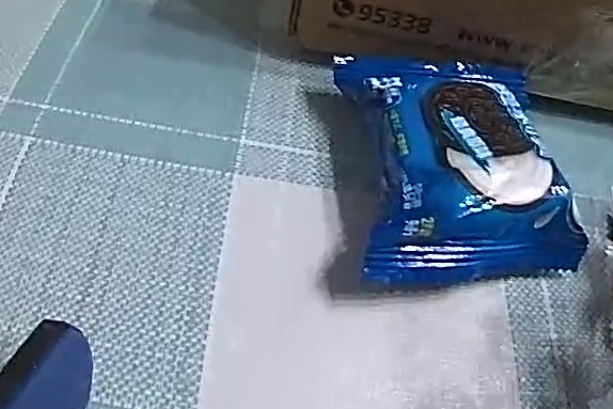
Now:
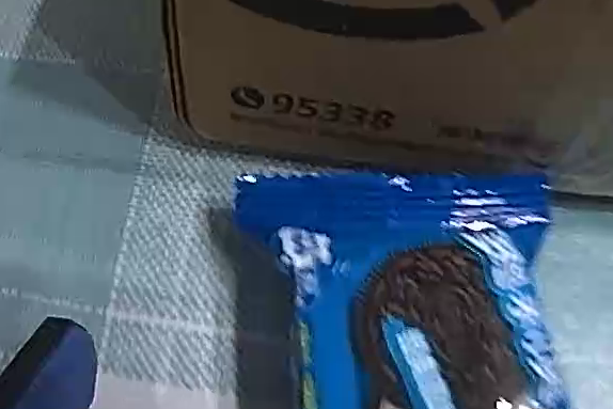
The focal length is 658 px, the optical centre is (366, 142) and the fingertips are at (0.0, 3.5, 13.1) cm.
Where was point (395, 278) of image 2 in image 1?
[445, 93]
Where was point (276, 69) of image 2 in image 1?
out of view
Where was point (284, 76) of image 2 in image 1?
out of view
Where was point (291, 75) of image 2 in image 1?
out of view
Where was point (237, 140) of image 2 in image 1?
[328, 47]
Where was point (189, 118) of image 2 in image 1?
[297, 29]
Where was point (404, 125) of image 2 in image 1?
[437, 29]
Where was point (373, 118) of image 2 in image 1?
[418, 23]
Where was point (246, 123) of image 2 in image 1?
[337, 30]
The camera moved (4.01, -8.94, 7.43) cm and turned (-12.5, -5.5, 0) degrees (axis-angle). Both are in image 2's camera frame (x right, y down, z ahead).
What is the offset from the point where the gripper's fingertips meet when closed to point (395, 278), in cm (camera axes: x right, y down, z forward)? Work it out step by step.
Match in image 1: (445, 93)
Lens distortion: small
Without the rotation = (445, 93) rotated by (12.5, 5.5, 0) degrees = (515, -58)
Parallax in y = -58 - 278 = -336 px
Pixels from centre = -58 - 142 = -200 px
Depth = (focal length * move down - pixels from centre * move ahead) / parallax = (658 * (-8.94) - (-200) * 7.43) / (-336) = (-5882.52 - (-1486)) / (-336) = -4396.52 / (-336) = 13.1 cm
Right of the camera = (x - centre x) * depth / focal length = (395 - 366) * 13.1 / 658 = 0.6 cm
Down from the camera = (y - centre y) * depth / focal length = (278 - 142) * 13.1 / 658 = 2.7 cm
From the fingertips = (right, down, depth) - fingertips = (0.6, 2.7, 13.1) - (0.0, 3.5, 13.1) = (0.6, -0.8, 0.0) cm
Would the fingertips close on that exact spot? yes
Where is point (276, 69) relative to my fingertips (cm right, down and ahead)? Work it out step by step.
Match in image 1: out of view, so can't triangulate
Estimated depth: about 13.8 cm
Right of the camera = (x - centre x) * depth / focal length = (276 - 366) * 13.8 / 658 = -1.9 cm
Down from the camera = (y - centre y) * depth / focal length = (69 - 142) * 13.8 / 658 = -1.5 cm
From the fingertips = (right, down, depth) - fingertips = (-1.9, -1.5, 13.8) - (0.0, 3.5, 13.1) = (-1.9, -5.0, 0.7) cm
Would the fingertips close on that exact spot? no
